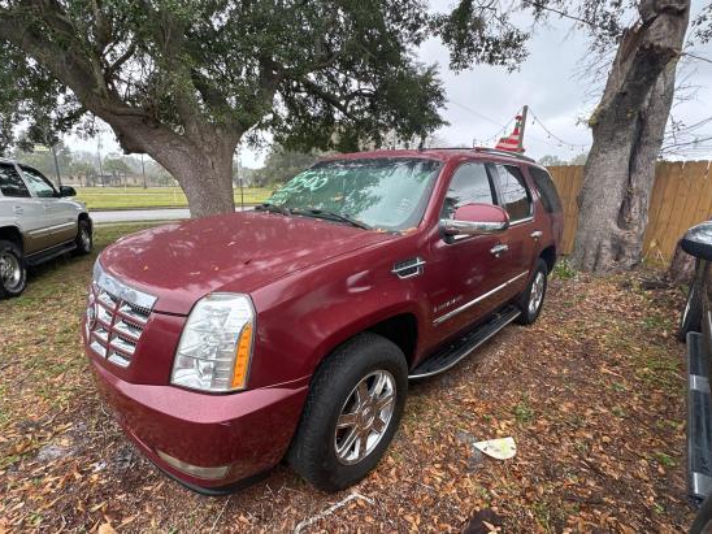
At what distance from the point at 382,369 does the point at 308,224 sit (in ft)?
3.39

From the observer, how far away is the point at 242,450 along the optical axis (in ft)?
5.17

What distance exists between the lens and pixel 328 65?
862cm

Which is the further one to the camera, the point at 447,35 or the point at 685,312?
the point at 447,35

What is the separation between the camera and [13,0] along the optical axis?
4.73m

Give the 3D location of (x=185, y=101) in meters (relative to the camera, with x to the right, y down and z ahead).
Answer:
(-2.86, -2.75, 6.15)

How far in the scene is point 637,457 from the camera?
2.55m

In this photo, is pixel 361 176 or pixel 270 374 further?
pixel 361 176

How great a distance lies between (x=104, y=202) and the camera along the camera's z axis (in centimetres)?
3368

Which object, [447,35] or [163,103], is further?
[447,35]

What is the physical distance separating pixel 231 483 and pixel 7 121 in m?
9.81

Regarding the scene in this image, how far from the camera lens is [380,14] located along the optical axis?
788cm

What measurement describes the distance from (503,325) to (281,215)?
7.34 ft

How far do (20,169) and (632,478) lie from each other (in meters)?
7.88

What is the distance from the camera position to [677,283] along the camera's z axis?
5.58 m

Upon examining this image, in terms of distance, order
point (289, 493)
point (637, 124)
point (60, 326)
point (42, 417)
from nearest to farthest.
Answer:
point (289, 493)
point (42, 417)
point (60, 326)
point (637, 124)

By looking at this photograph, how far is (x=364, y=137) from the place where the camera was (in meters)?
12.1

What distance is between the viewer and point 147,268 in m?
1.82

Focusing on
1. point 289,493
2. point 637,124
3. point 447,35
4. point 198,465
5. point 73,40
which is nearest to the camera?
point 198,465

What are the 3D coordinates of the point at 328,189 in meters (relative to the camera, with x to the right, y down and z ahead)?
(-0.23, -0.62, 3.01)

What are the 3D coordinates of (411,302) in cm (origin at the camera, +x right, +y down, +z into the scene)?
(31, 20, 222)

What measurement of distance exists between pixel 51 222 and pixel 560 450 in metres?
7.29

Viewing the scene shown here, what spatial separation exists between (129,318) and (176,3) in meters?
4.55
